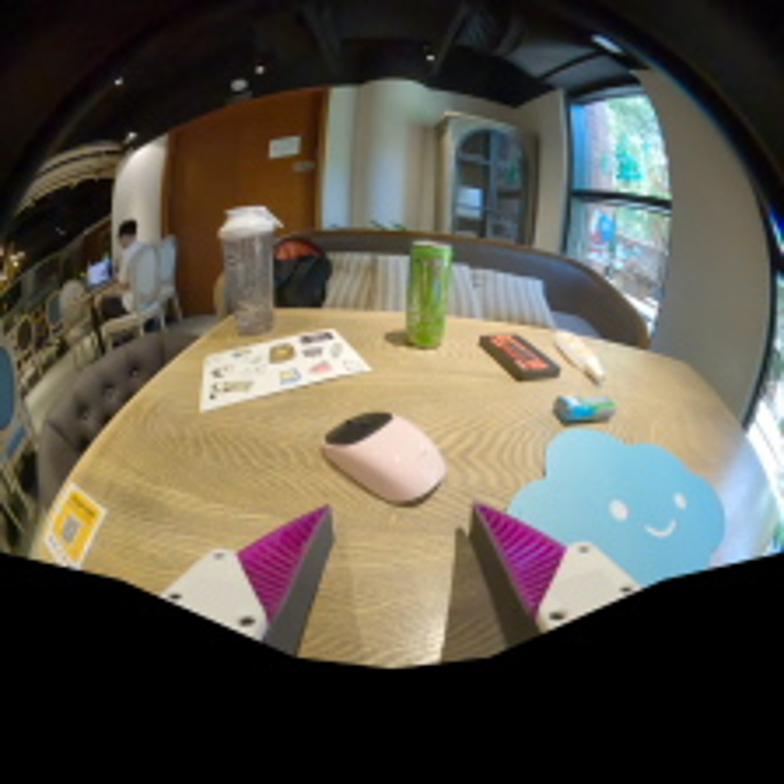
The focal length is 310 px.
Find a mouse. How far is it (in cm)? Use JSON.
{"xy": [386, 456], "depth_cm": 22.0}
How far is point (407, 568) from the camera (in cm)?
17.3
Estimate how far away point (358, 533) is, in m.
0.195
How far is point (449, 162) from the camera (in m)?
1.913
